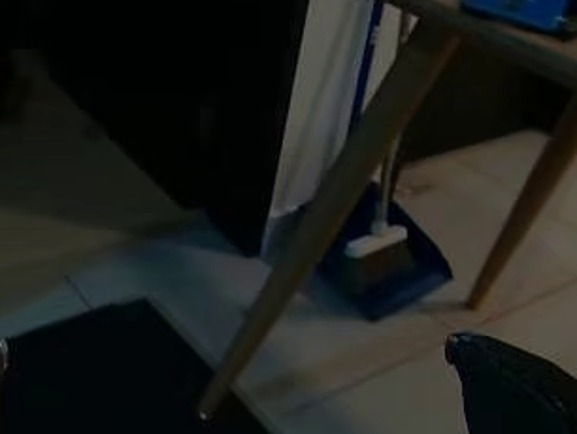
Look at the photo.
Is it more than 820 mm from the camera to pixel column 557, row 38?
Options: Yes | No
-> No
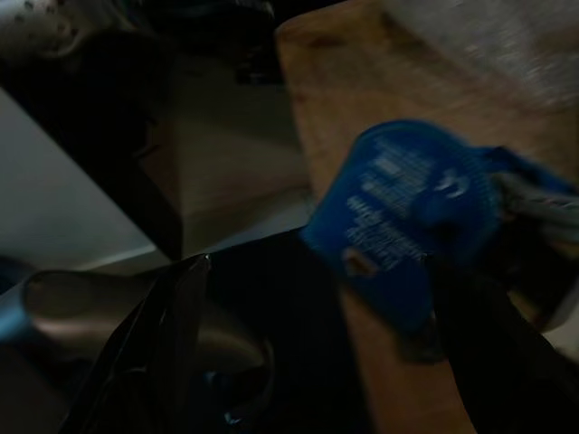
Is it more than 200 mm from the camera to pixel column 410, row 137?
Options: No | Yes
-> No
